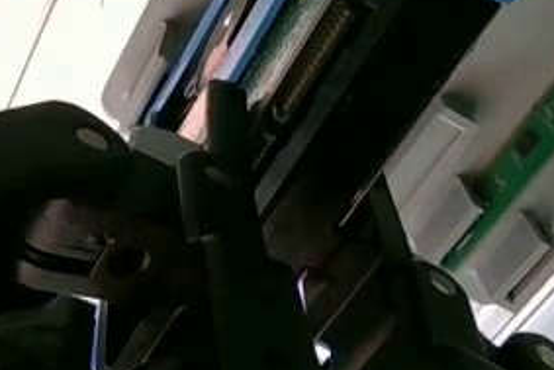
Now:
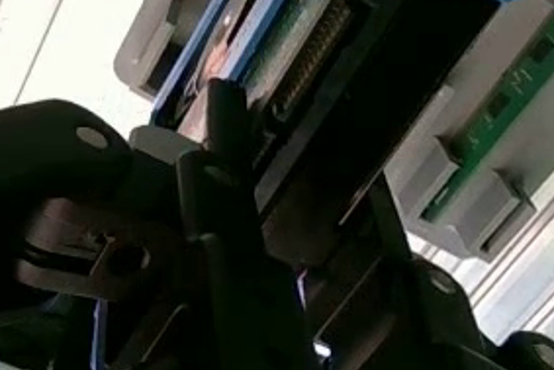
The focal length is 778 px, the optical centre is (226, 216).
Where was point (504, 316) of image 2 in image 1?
hidden
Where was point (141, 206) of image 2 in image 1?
on the gripper
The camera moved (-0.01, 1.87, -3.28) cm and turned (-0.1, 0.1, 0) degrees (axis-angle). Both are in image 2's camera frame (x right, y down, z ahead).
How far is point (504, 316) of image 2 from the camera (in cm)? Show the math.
Same point in image 1: hidden, so can't triangulate
Estimated depth ≈ 42.2 cm
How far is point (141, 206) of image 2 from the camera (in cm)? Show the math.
Same point in image 1: it moves with the camera, so can't triangulate
Estimated depth ≈ 11.3 cm
